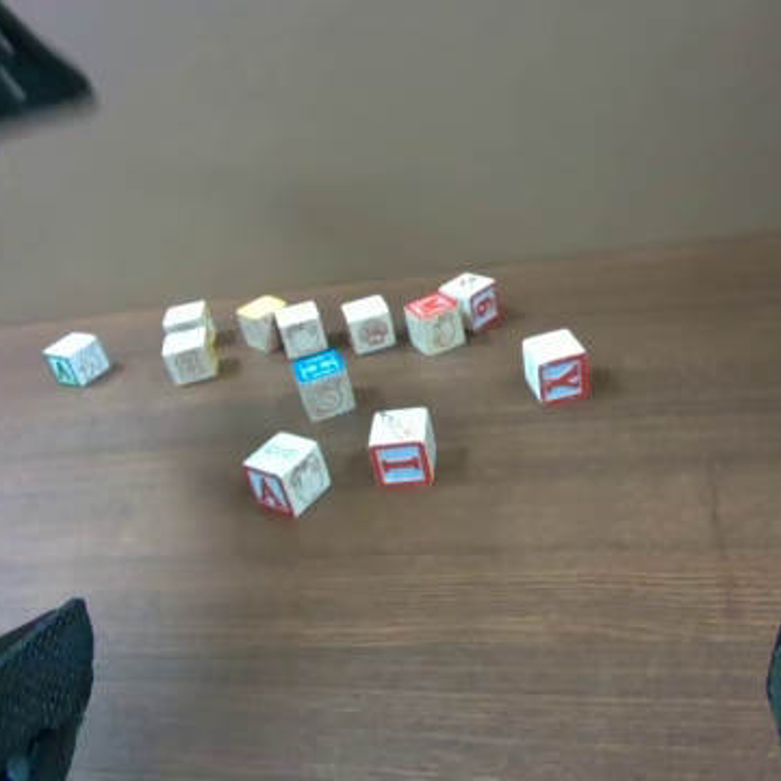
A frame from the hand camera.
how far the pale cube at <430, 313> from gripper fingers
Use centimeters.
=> 39.2 cm
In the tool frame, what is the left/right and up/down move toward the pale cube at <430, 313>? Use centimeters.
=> 0.3 cm left, 8.1 cm down
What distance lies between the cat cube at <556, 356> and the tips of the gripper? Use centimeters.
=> 31.8 cm
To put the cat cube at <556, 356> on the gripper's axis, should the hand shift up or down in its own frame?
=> down
